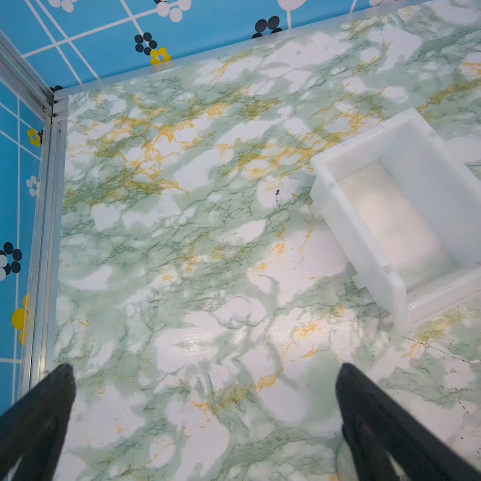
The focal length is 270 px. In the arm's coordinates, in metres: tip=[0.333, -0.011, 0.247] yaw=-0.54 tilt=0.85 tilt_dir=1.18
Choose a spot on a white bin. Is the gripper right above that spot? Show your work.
White bin: at (425, 233)
Going straight down, the gripper lands at: (231, 351)
Offset right in the picture ≈ 0.233 m
Offset up in the picture ≈ 0.120 m
Picture right, in the arm's axes = (cos(yaw), sin(yaw)) = (cos(-0.54), sin(-0.54)) = (0.858, -0.514)
Picture up, in the arm's axes = (-sin(yaw), cos(yaw)) = (0.514, 0.858)
Move = offset right · picture right + offset up · picture up = 0.233 · (0.858, -0.514) + 0.120 · (0.514, 0.858) = (0.262, -0.017) m
New position = tip + move = (0.333, -0.011) + (0.262, -0.017) = (0.595, -0.028) m
Distance to move = √(0.262² + (-0.017)²) = 0.263 m
Lined up (within 0.02 m)? 0.263 ≥ 0.02, so no
